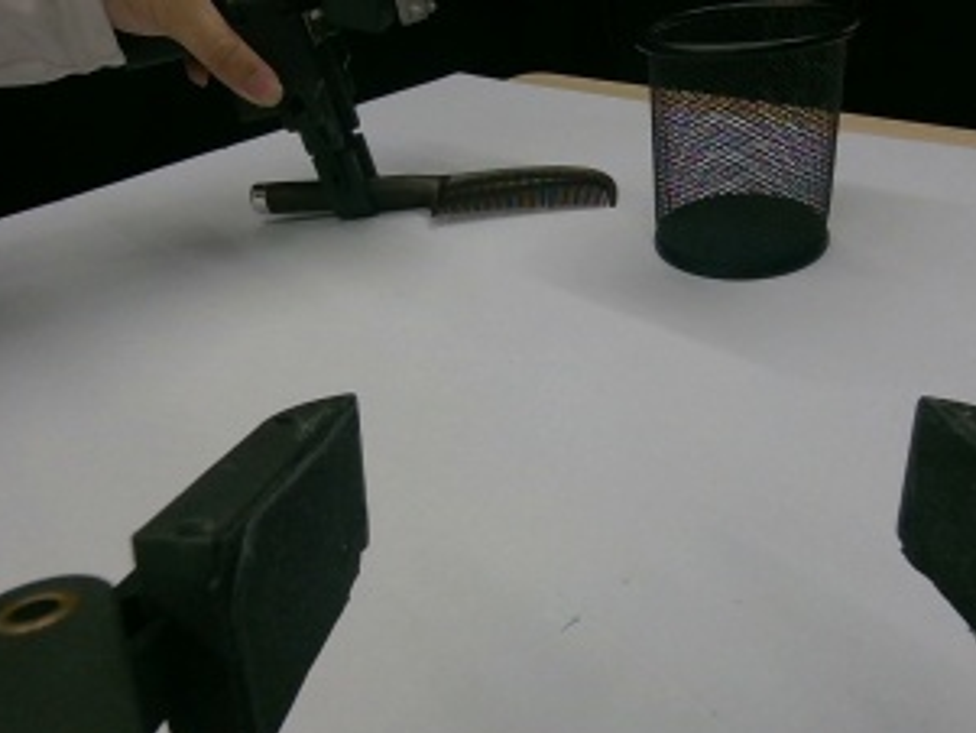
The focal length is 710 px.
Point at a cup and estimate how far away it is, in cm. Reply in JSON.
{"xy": [747, 56], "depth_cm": 25.5}
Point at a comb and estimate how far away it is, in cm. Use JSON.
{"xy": [546, 186], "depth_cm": 40.8}
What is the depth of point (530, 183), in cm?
41.0
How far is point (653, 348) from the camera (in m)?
0.281
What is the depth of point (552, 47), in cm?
150.1
